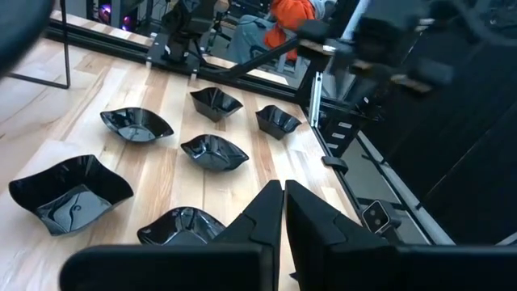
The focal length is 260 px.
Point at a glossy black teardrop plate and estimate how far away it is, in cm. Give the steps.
Pixel: (218, 156)
Opposite edges: (190, 141), (238, 165)
Apparent size = √((238 − 190)² + (165 − 141)²) = 54 px
Real size ≈ 8.8 cm
Depth = focal length × real size ÷ apparent size = 260 × 8.8 ÷ 54 = 42.4 cm
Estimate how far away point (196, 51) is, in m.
0.685
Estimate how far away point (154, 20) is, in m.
2.806
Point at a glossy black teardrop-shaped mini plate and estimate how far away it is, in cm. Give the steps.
Pixel: (70, 193)
Opposite edges: (59, 162), (84, 226)
Apparent size = √((84 − 59)² + (226 − 162)²) = 69 px
Real size ≈ 7.9 cm
Depth = focal length × real size ÷ apparent size = 260 × 7.9 ÷ 69 = 29.8 cm
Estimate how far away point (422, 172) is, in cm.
211.7
